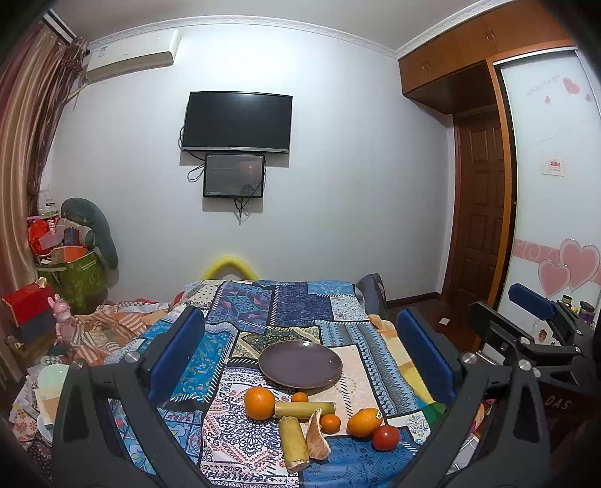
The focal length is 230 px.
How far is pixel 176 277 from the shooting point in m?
1.44

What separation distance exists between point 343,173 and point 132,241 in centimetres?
161.6

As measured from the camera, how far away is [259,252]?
5.203ft

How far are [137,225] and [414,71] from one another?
99.70 inches

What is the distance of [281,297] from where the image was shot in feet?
2.75

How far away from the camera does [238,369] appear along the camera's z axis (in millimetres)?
450

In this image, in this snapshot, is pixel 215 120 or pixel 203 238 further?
pixel 203 238

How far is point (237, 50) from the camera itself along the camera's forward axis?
1.24 metres

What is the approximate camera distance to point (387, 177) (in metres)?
1.75

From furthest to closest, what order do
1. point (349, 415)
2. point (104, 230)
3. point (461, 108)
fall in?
1. point (461, 108)
2. point (104, 230)
3. point (349, 415)

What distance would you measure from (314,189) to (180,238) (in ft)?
3.26

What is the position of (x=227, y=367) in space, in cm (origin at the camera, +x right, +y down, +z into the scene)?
(-16.8, 28.7, 45.4)

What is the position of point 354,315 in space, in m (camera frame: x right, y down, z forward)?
(0.182, 0.250, 0.748)

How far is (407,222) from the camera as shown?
188.6 cm

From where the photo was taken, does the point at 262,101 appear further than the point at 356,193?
No

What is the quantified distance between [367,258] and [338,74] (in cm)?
154.0

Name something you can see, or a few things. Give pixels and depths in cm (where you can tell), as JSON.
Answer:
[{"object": "pomelo wedge", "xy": [316, 439], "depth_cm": 25.2}, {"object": "stickered orange", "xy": [363, 421], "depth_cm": 27.8}, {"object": "dark purple plate", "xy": [301, 366], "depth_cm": 48.3}, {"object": "red tomato", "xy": [385, 437]}]

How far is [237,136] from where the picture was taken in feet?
4.39
